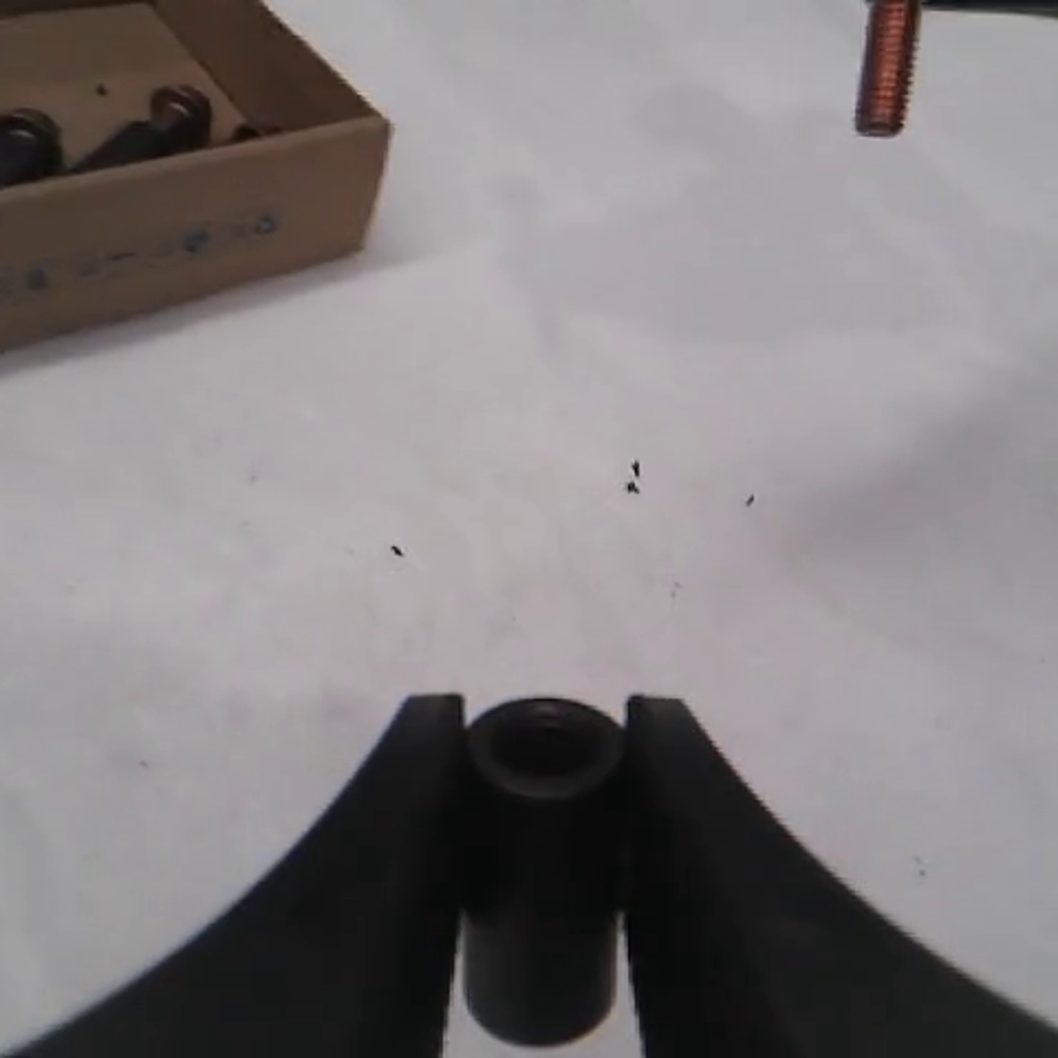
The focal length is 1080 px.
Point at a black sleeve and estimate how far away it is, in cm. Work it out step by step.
Position in the image: (543, 851)
Endpoints: (468, 870), (622, 875)
Size in pixels = sqrt((622 - 468)^2 + (875 - 870)^2) = 154 px
True size ≈ 1.5 cm
Distance from the camera = focal length * true size / size in pixels = 1080 * 1.5 / 154 = 10.5 cm
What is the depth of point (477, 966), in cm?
11.3
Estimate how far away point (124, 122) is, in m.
0.37
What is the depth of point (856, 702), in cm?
31.5
